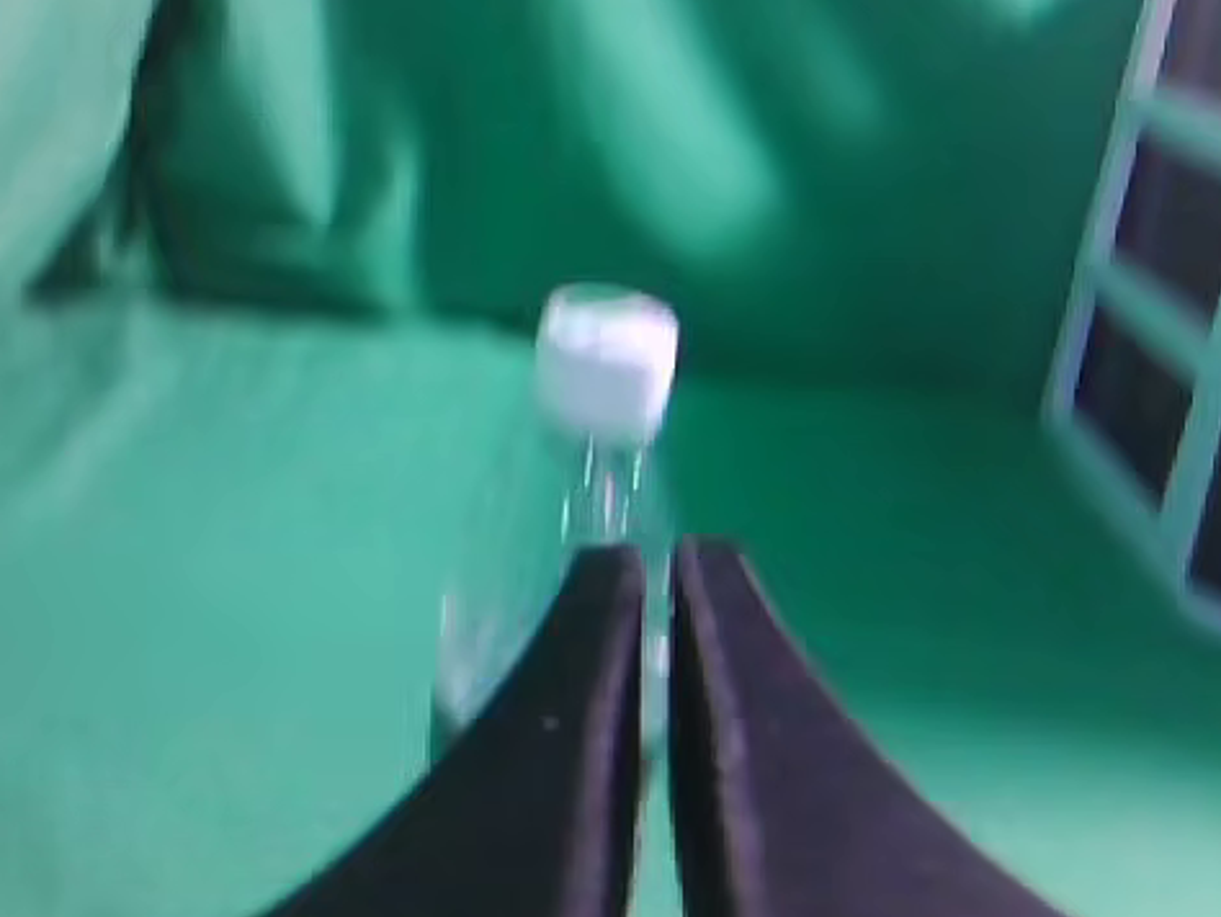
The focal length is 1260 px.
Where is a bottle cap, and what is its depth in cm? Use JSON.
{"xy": [604, 336], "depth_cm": 27.6}
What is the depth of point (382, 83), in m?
0.716
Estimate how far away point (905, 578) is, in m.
0.594
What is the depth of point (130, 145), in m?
0.740
